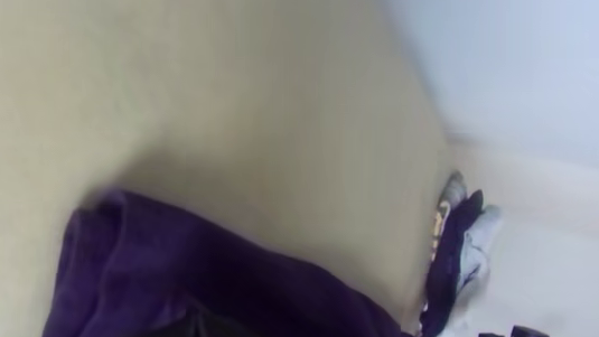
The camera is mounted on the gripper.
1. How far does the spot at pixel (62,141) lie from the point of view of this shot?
12.8cm
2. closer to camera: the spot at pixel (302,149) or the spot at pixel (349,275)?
The spot at pixel (302,149)
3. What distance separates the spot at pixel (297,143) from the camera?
26.4cm
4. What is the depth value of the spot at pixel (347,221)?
34.9cm
